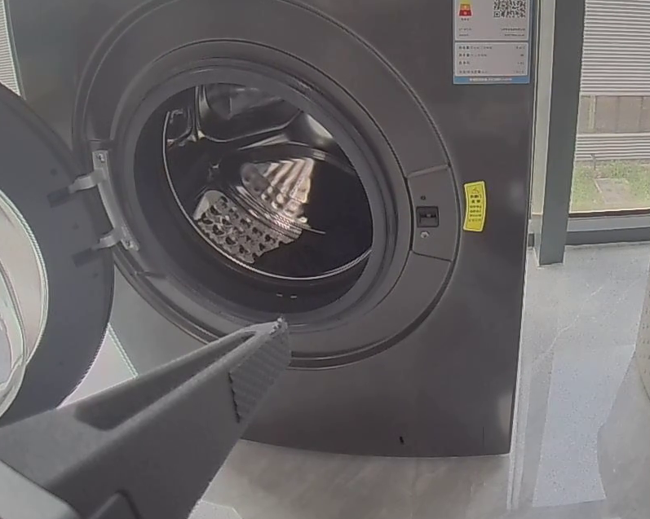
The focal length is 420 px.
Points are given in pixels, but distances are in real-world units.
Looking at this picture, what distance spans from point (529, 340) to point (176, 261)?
67.3 centimetres

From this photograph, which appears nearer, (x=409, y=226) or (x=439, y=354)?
(x=409, y=226)

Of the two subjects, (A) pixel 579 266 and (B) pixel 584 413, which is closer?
(B) pixel 584 413

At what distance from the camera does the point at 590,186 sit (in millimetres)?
974

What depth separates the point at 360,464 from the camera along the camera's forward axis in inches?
28.36

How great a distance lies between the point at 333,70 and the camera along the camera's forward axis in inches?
14.04

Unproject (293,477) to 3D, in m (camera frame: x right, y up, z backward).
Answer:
(-0.068, -0.359, -0.726)

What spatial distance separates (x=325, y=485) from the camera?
0.704 metres

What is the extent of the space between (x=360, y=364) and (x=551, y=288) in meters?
0.603

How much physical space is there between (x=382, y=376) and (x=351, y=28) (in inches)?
16.85

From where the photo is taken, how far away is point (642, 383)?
0.667 metres

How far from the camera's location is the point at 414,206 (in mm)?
416

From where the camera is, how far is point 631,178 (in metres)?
0.926

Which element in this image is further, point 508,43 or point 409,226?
point 409,226

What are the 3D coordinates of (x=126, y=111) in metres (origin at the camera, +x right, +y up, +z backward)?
(-0.226, 0.145, -0.454)

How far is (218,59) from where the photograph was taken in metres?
0.383

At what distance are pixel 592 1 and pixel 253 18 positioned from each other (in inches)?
31.95

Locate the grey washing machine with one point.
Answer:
[316, 139]
